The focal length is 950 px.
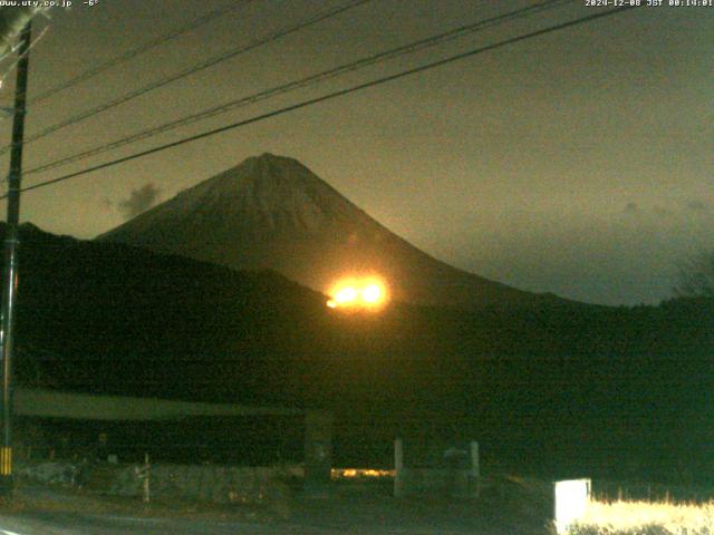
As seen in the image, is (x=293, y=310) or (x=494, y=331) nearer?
(x=494, y=331)

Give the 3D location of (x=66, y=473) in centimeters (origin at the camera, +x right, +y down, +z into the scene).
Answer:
(-737, 522, 2411)

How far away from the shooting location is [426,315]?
4812 centimetres

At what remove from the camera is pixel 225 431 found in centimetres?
3503

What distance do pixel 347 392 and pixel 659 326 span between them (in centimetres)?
1340

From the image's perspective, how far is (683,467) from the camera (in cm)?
3145

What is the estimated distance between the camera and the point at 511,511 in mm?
19359

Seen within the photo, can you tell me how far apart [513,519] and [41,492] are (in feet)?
34.7

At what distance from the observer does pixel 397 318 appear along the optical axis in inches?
1897

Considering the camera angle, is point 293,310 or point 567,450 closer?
point 567,450

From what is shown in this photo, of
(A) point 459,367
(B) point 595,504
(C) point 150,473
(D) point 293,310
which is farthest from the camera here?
(D) point 293,310

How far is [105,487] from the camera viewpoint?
2308 centimetres

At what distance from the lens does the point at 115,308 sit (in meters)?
52.3

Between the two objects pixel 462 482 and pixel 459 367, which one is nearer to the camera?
pixel 462 482

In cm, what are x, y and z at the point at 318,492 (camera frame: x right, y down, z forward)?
(-95, 554, 2341)

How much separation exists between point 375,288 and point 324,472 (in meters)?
5.31

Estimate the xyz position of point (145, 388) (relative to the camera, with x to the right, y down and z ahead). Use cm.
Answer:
(-941, 539, 4231)

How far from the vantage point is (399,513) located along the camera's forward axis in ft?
61.6

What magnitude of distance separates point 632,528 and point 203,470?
12421 mm

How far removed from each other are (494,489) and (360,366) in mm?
21444

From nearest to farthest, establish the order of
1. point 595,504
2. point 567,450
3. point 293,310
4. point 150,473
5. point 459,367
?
point 595,504 < point 150,473 < point 567,450 < point 459,367 < point 293,310

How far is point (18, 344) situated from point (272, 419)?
13899 mm

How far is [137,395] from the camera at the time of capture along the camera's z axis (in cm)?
4100
